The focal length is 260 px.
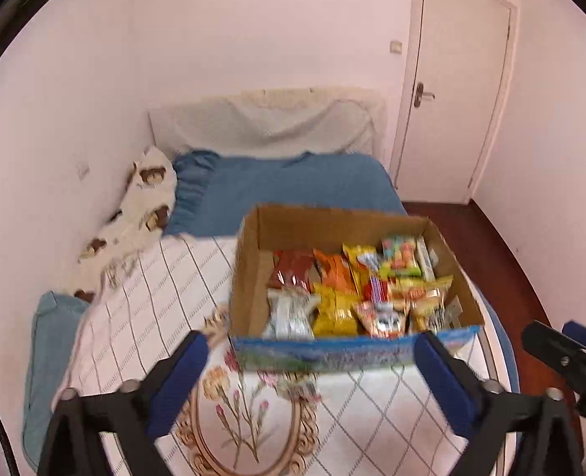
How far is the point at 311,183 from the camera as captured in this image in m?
1.333

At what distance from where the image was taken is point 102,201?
1.025m

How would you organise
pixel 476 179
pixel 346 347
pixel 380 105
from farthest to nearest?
pixel 476 179, pixel 380 105, pixel 346 347

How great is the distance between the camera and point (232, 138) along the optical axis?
1.524 metres

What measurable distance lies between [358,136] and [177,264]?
1.428 metres

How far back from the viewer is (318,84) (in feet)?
4.523

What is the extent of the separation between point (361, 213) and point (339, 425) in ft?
1.118

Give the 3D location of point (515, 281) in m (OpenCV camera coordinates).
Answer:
(1.631, 0.288, 1.336)

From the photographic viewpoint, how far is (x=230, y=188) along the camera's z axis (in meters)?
1.325

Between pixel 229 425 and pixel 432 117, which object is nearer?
pixel 229 425

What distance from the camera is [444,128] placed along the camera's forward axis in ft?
5.051

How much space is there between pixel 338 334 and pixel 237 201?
1.021 m

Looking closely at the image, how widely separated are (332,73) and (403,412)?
1645 millimetres

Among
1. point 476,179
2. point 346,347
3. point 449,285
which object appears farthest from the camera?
point 476,179

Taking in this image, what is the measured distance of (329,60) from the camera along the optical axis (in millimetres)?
1271

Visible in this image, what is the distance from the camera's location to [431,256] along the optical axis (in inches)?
16.48

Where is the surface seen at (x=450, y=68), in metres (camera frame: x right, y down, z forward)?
(1.034, -1.193, 1.215)

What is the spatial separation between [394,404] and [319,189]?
3.650 ft

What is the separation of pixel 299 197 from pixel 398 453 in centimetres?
113.4

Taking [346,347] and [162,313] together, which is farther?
[162,313]

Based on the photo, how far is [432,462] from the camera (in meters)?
0.209

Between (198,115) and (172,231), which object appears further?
(198,115)

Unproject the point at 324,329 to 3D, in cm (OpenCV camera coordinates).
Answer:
(4.3, 12.8, 34.0)
